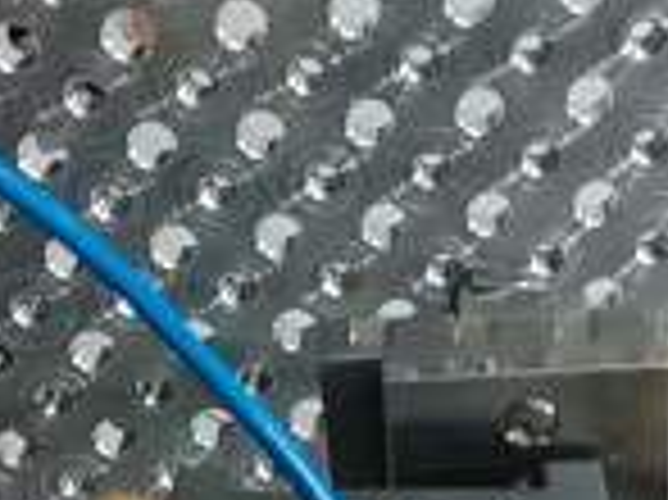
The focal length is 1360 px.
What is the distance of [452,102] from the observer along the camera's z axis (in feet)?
0.798

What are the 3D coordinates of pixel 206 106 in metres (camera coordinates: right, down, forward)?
(-0.022, -0.025, 0.247)

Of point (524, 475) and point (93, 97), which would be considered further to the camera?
point (93, 97)

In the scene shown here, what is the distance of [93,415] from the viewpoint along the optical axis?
0.894 ft

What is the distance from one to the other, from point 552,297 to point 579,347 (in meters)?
0.130

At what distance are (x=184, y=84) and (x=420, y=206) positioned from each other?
4.7 cm

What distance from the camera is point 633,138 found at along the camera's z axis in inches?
9.60

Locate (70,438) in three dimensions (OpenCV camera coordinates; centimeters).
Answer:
(-5.2, 3.8, 27.6)

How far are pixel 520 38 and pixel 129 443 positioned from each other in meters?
0.112

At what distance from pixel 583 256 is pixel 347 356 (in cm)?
13.2

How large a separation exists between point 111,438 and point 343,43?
0.313ft

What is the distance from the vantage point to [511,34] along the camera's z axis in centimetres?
23.8

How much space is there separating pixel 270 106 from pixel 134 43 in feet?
0.084

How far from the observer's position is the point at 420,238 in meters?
0.254

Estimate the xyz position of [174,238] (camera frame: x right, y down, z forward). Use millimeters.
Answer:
(-29, -2, 258)

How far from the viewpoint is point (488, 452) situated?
0.414ft

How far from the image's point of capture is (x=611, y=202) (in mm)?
248

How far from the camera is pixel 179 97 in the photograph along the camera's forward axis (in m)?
0.247

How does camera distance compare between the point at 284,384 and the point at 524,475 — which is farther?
the point at 284,384

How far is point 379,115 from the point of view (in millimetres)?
247
